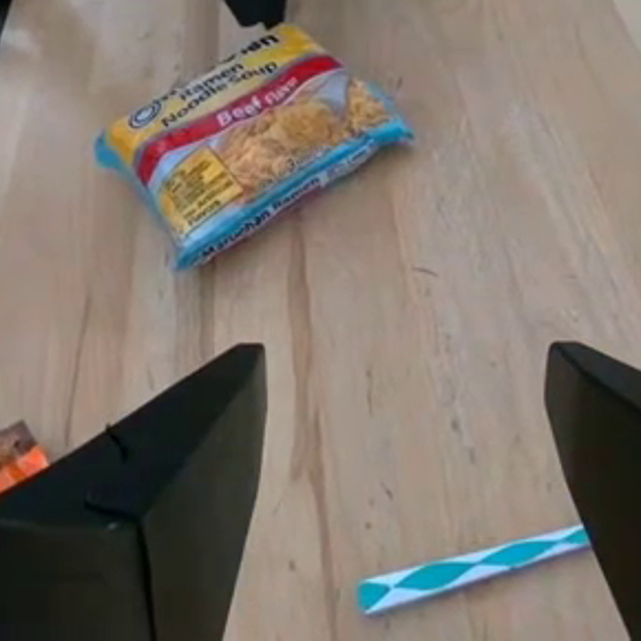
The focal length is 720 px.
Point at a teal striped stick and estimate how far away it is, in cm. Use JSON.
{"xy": [476, 571], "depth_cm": 24.2}
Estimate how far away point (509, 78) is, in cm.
38.4
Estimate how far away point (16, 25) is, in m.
0.559
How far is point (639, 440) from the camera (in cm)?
7.9
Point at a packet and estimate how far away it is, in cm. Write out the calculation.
Location: (255, 138)
Edges: (146, 199), (352, 78)
Apparent size = sqrt((352 - 146)^2 + (199 - 78)^2) = 239 px
Physical size: about 12.4 cm
Depth = focal length * physical size / apparent size = 720 * 12.4 / 239 = 37.4 cm
